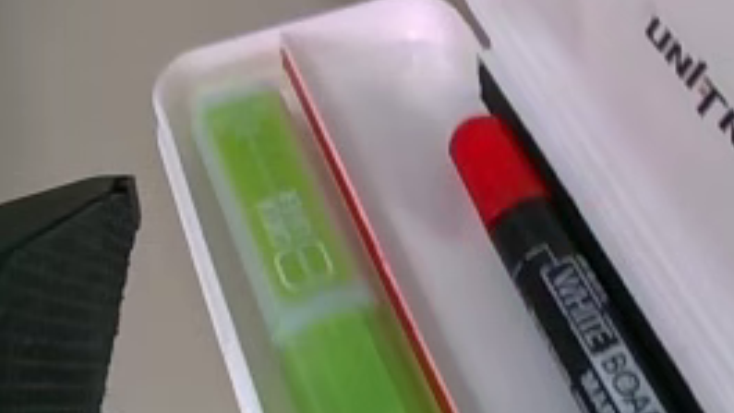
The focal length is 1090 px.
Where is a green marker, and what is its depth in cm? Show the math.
Location: (361, 397)
Edges: (262, 307), (357, 268)
Size in the image = √((357 − 262)² + (307 − 268)²) = 103 px
Actual size ≈ 2.1 cm
Distance from the camera = focal length × actual size ÷ size in the image = 1090 × 2.1 ÷ 103 = 22.2 cm
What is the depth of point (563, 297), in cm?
22.5
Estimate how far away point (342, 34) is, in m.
0.284
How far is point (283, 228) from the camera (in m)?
0.239
